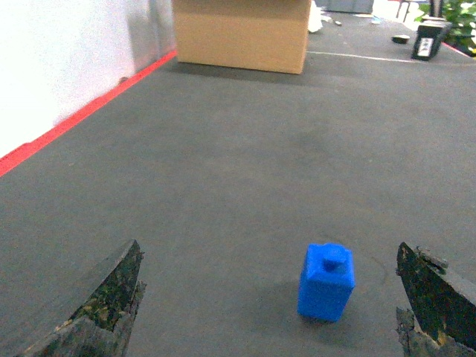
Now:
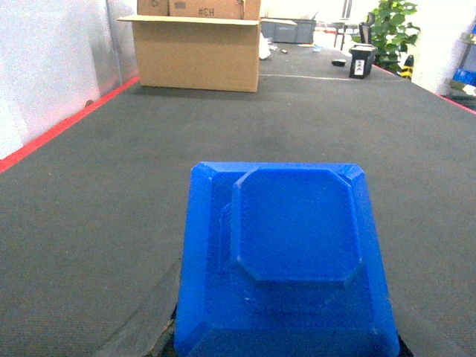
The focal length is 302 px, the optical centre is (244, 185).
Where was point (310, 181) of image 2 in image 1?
moved
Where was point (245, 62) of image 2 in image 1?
[291, 39]
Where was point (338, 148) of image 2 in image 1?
[388, 153]
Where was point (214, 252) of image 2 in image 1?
moved
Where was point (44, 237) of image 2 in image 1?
[51, 243]
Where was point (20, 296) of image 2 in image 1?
[15, 316]
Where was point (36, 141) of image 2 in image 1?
[64, 123]
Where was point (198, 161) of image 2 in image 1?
[225, 159]
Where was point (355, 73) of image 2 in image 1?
[420, 53]
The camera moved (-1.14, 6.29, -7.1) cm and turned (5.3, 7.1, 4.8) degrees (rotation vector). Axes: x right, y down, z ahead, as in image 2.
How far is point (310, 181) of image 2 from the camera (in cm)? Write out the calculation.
Match in image 1: it moved, so can't triangulate
Depth by eye ≈ 7.0 cm
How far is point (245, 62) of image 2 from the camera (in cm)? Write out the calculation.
Match in image 1: (291, 39)
Lens distortion: small
Corrected for the turn = (291, 39) rotated by (-5.3, -7.1, -4.8) degrees = (242, 71)
Shift in y = 71 − 62 = 9 px, too small to triangulate
Depth by eye ≈ 112.5 cm
